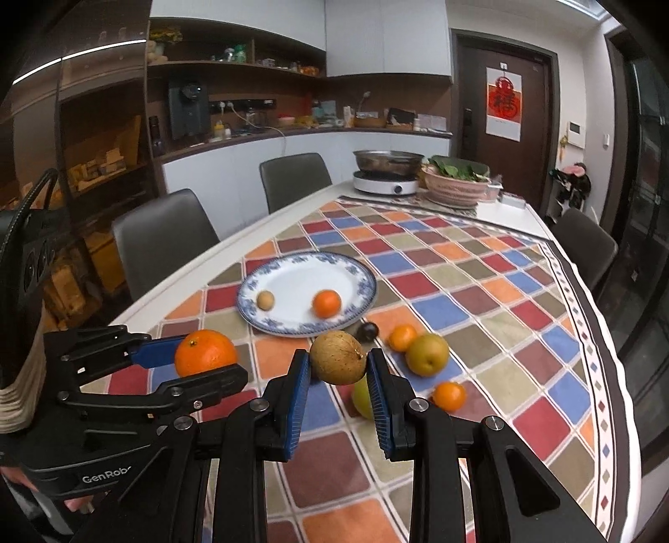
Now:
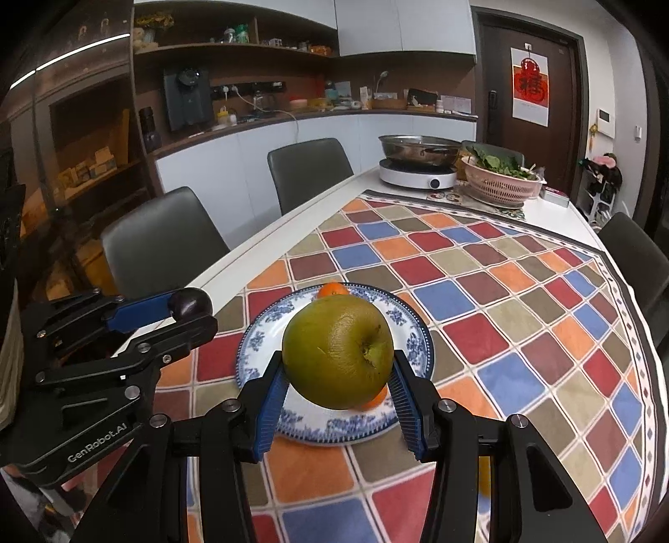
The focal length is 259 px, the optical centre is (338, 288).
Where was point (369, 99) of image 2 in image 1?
[352, 117]
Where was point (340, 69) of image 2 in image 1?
[326, 89]
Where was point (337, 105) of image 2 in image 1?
[322, 123]
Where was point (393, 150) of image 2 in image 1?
[364, 163]
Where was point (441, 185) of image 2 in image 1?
[404, 191]
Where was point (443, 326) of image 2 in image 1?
[388, 278]
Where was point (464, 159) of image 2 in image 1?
[424, 168]
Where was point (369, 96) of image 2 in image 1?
[352, 115]
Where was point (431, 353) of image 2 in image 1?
[375, 288]
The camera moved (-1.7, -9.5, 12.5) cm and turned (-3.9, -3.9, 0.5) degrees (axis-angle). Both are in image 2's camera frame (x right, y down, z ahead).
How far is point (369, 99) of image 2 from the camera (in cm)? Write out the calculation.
In image 1: (352, 117)
Lens distortion: too large to triangulate
Estimated depth ≈ 160.7 cm
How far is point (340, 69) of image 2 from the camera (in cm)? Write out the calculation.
In image 1: (326, 89)
Lens distortion: too large to triangulate
Estimated depth ≈ 164.4 cm
